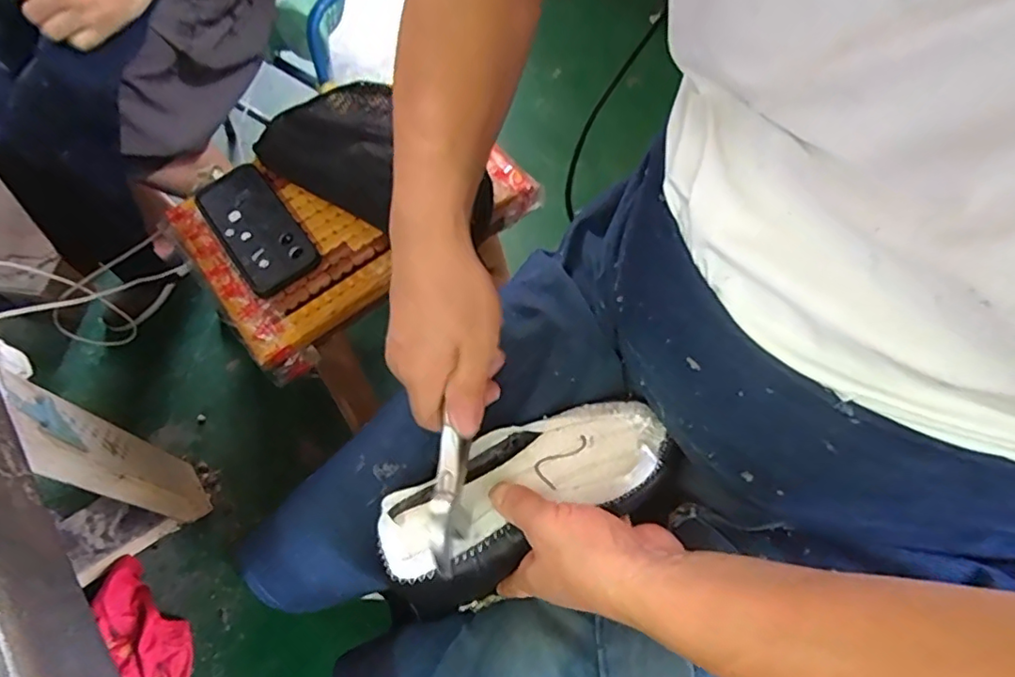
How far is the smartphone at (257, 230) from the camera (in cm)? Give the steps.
Opposite edges: (221, 175), (293, 283)
True size across the view ~ 14.3 cm
Size in pixels = sqrt((293 - 221)**2 + (283 - 175)**2) = 130 px
Focal length ~ 580 px
Distance = focal length * true size / size in pixels = 580 * 14.3 / 130 = 63.8 cm
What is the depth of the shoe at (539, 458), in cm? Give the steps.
Opposite edges: (385, 591), (668, 434)
True size across the view ~ 21.3 cm
Size in pixels = sqrt((668 - 385)**2 + (591 - 434)**2) = 324 px
Distance = focal length * true size / size in pixels = 580 * 21.3 / 324 = 38.1 cm
